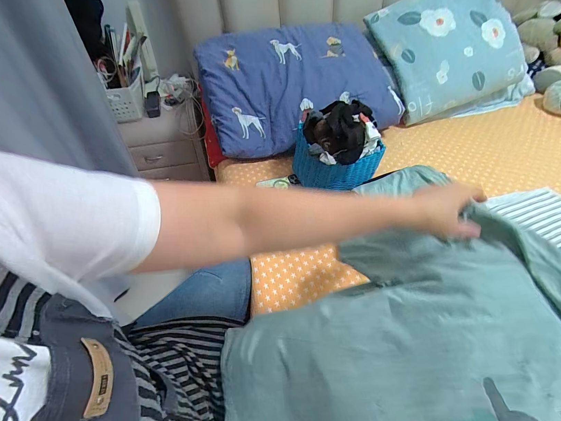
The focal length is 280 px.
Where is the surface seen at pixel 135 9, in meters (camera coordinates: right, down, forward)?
(-0.663, -0.910, 1.259)

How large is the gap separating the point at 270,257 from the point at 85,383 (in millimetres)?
537

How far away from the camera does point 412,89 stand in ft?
3.544

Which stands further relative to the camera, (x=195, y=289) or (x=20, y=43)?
(x=20, y=43)

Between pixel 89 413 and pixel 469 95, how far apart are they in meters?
1.413

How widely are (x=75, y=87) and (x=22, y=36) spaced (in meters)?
0.191

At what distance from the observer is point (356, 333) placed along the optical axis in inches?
16.16

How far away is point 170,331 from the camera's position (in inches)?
19.20

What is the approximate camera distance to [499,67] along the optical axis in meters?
1.103

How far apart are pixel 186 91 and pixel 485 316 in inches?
54.20

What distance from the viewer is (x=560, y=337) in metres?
0.327

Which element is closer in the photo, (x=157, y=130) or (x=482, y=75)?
(x=482, y=75)

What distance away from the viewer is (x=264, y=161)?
38.88 inches

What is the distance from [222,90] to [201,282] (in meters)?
0.701

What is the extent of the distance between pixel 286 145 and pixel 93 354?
843 millimetres

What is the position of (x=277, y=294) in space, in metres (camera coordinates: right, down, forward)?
(-0.010, 0.203, 0.650)

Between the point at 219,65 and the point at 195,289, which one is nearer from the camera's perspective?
the point at 195,289

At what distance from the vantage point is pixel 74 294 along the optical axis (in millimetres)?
214

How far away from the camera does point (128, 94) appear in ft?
3.797

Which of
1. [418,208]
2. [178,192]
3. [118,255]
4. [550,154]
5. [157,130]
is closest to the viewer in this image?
[118,255]

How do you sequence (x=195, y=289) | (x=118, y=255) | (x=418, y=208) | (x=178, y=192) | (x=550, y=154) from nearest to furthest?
(x=118, y=255), (x=178, y=192), (x=418, y=208), (x=195, y=289), (x=550, y=154)

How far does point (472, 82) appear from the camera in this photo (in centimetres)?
109.2

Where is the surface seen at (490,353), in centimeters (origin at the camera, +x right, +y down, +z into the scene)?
(25.0, 17.2, 33.8)
